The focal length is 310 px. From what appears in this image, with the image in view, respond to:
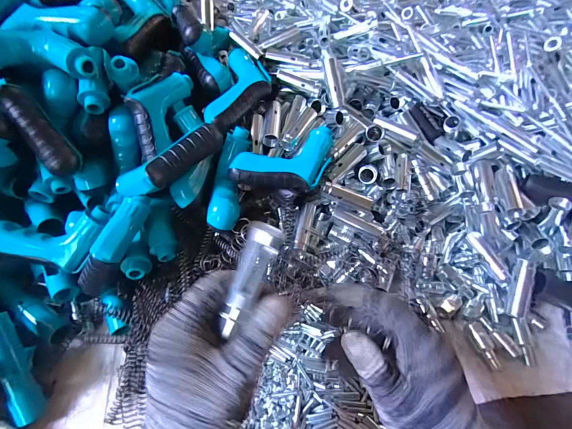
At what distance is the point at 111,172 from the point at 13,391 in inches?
10.32

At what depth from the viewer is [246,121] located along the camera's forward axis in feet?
1.489

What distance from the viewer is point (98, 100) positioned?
368mm

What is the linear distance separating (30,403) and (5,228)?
19.6cm

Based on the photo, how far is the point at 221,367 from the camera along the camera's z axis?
0.190 meters

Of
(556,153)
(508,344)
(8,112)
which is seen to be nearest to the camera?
(8,112)

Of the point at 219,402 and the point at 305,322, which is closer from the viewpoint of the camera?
the point at 219,402

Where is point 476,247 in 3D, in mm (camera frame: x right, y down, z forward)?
(265, 46, 435)

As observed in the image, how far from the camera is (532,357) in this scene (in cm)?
37.4

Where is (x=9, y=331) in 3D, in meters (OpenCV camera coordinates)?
(-0.305, 0.129, 0.344)

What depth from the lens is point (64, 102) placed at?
36.7cm

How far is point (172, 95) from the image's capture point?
39.7 cm

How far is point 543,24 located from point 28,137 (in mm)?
822

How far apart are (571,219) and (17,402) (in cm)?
71.5

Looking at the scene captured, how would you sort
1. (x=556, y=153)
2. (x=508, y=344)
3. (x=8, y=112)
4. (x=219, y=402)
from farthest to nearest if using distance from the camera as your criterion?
(x=556, y=153), (x=508, y=344), (x=8, y=112), (x=219, y=402)

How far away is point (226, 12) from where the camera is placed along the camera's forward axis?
615 millimetres

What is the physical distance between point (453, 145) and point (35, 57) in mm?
556

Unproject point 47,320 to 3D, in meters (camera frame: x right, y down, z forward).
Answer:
(-0.302, 0.134, 0.395)

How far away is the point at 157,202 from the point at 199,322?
223 millimetres

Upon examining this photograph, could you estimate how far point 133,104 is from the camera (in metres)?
0.375

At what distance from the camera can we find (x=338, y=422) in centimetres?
32.8

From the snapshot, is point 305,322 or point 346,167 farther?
point 346,167
